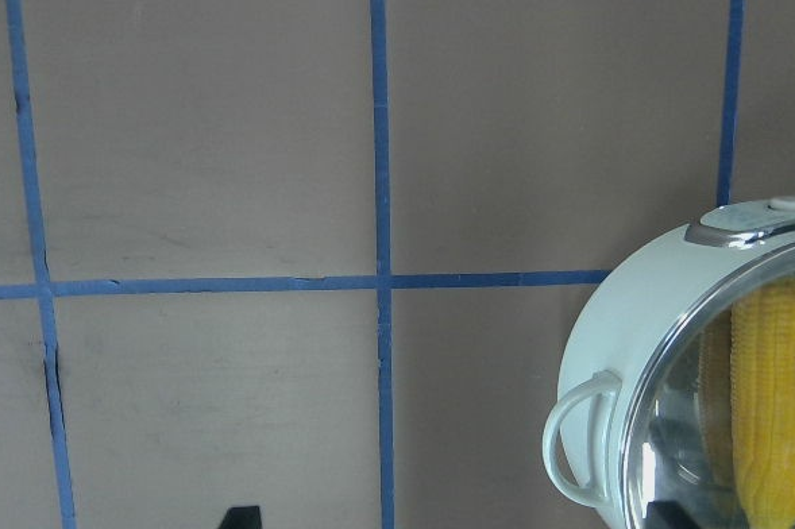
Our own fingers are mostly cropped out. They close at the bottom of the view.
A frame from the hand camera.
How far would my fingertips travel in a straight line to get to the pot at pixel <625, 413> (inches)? 7.5 in
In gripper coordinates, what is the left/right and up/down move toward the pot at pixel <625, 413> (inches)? right: 4.1 in and down: 0.8 in
